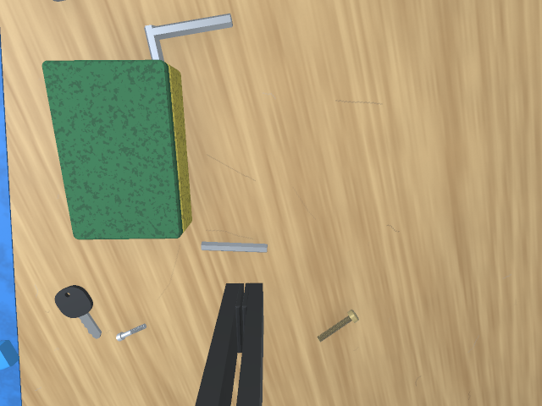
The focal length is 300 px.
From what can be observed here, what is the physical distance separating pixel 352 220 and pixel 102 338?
8.76 inches

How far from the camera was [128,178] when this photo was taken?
0.179 m

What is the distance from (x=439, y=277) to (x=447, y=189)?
0.231ft

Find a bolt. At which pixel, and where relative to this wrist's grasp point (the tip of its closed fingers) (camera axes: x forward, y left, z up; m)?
[339, 325], offset (0.113, -0.064, -0.055)

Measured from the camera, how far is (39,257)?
225 mm

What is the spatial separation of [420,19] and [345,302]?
204 mm

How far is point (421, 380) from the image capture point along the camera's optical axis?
0.847 feet

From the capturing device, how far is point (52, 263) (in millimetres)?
227

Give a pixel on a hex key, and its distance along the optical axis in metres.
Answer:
(183,30), 0.182 metres

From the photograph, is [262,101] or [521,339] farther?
[521,339]

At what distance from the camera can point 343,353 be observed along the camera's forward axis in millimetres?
250

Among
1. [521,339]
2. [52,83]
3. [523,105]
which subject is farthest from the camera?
[521,339]

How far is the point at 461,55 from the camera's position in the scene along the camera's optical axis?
194 mm

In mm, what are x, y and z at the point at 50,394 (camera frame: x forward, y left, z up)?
(257, 190, -165)

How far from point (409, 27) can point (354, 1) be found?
0.127 feet

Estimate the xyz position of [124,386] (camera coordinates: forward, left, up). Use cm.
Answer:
(25.6, 12.5, -15.7)

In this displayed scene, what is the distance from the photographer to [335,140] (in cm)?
20.6

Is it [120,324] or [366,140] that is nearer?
[366,140]

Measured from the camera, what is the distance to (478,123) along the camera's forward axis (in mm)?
205

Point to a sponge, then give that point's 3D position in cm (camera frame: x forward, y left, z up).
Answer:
(121,147), at (17.4, 8.7, 3.2)
